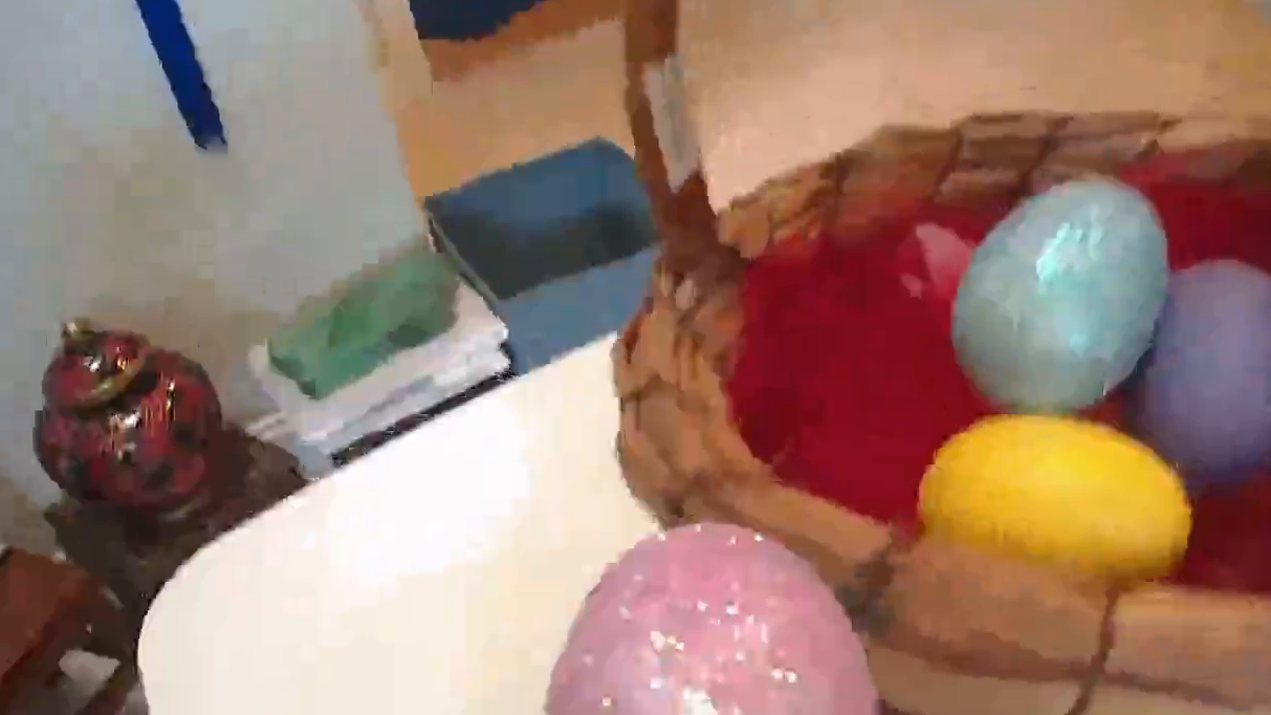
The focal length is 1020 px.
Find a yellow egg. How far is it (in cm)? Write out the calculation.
Pixel: (1067, 494)
Endpoints: (935, 458), (1190, 526)
Apparent span = √((1190 - 935)² + (526 - 458)²) = 264 px
Physical span ≈ 5.1 cm
Distance from the camera = focal length · physical span / apparent span = 1020 · 5.1 / 264 = 19.7 cm
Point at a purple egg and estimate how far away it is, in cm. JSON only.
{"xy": [1215, 407], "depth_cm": 20.5}
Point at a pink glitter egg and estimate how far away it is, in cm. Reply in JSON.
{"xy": [713, 696], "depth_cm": 11.7}
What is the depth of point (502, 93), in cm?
274.5
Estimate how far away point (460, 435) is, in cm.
42.3
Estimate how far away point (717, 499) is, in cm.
20.4
